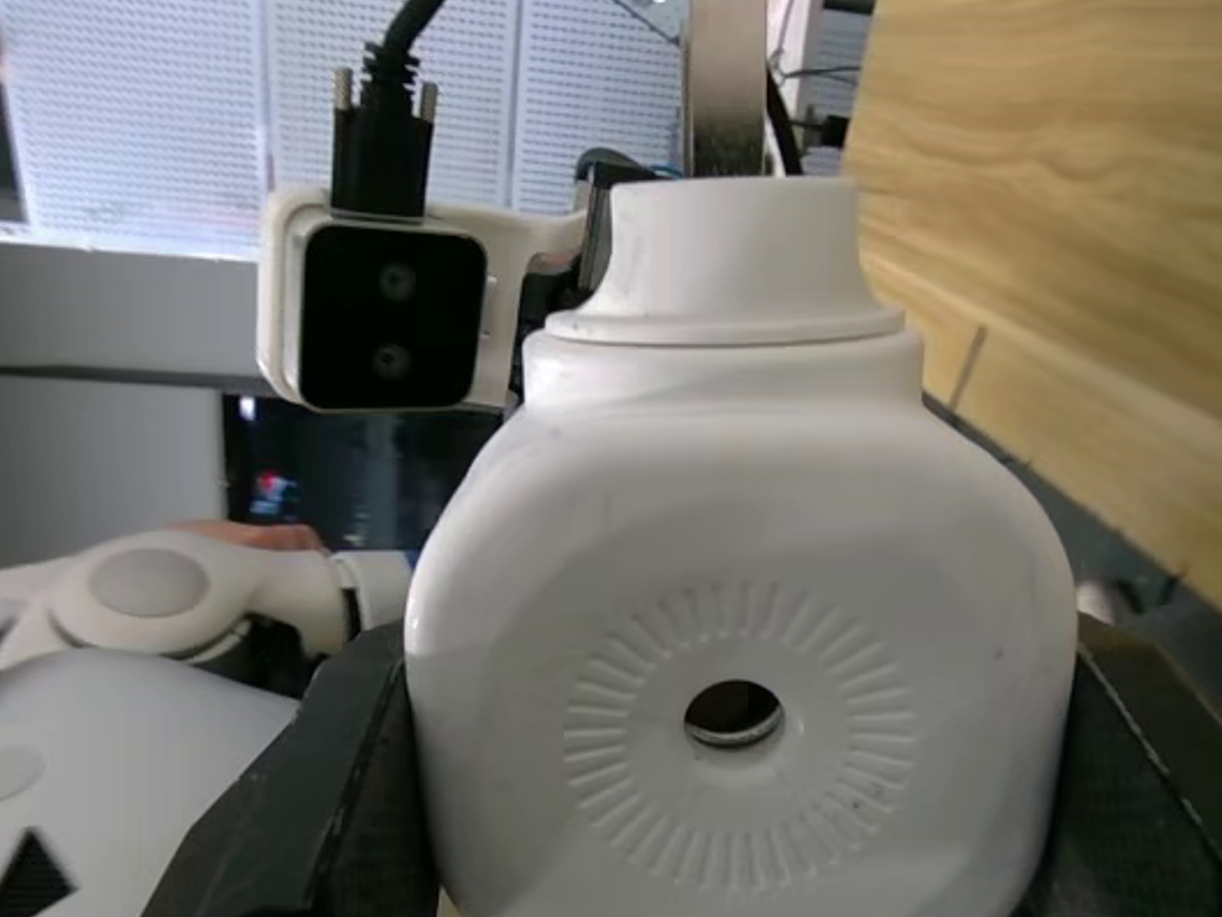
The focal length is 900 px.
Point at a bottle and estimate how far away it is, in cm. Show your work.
Pixel: (742, 622)
Opposite edges: (412, 590), (1073, 590)
Apparent size = 1073 - 412 = 661 px
Actual size ≈ 5.5 cm
Depth = focal length × actual size / apparent size = 900 × 5.5 / 661 = 7.5 cm
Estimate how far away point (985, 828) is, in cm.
7.9
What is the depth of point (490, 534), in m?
0.071
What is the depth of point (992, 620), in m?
0.072
